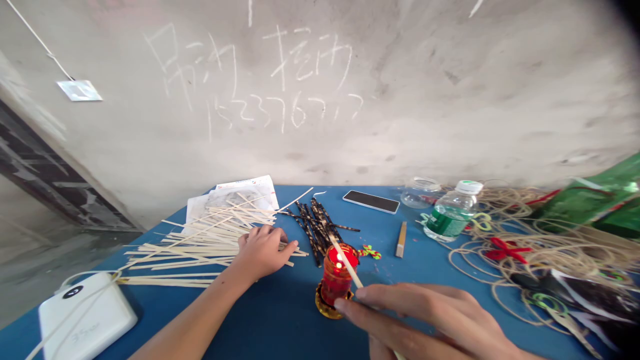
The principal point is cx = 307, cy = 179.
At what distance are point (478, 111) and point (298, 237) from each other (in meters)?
0.704

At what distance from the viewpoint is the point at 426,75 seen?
423 millimetres

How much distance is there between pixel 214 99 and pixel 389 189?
74.7 cm

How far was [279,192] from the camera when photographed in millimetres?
612

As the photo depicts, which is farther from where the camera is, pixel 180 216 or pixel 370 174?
pixel 370 174

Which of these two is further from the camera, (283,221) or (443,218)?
(283,221)

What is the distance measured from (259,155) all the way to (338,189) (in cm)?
36.7

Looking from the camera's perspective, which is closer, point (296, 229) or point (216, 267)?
point (216, 267)

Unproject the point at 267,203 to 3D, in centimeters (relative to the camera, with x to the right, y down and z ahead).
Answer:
(-13.2, 10.7, 52.2)

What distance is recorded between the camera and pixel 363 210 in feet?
1.562

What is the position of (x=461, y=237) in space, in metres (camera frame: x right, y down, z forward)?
(0.366, 0.182, 0.370)

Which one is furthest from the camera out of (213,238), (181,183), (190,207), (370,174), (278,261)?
(181,183)

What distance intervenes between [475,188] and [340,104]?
442mm

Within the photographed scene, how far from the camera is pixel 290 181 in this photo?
2.279 ft

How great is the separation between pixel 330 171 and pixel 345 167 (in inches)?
2.46

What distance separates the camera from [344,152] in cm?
59.5

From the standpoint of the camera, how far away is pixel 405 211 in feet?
1.536

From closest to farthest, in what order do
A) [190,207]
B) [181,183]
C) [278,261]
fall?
1. [278,261]
2. [190,207]
3. [181,183]

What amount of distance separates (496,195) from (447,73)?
0.497m

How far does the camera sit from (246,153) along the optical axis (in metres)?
0.629

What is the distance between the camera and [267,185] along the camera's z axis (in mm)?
663

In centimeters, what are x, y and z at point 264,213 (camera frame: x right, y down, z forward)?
(-12.6, 13.4, 46.5)

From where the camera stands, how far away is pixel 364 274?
0.958ft
